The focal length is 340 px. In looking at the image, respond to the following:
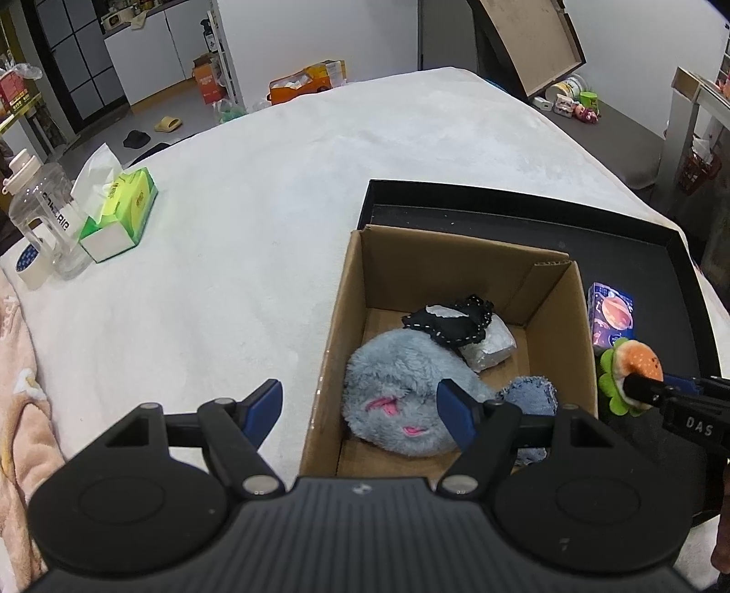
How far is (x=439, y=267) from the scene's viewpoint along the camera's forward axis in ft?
0.756

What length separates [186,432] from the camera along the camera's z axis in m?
0.084

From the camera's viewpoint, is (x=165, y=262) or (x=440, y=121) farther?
(x=440, y=121)

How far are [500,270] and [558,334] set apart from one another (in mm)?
61

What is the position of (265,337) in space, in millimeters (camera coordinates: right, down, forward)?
(-84, 30, 295)

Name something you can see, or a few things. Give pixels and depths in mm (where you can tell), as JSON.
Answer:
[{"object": "black lace-edged pouch", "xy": [450, 322]}, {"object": "grey furry toy", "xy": [402, 388], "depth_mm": 196}]

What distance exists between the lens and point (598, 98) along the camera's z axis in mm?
670

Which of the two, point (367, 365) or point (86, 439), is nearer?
point (367, 365)

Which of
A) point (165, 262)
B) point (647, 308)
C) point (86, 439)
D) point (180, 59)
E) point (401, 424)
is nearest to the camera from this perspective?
point (401, 424)

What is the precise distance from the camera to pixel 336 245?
0.349 meters

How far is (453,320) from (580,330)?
8.5 cm

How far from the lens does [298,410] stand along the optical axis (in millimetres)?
257

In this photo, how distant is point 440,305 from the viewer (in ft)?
0.782

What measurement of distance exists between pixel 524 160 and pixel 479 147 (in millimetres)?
69

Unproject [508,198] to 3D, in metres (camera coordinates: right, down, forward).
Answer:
(0.162, -0.113, 0.328)

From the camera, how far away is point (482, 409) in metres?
0.100

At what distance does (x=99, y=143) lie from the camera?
1.691 metres

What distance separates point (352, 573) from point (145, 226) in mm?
520
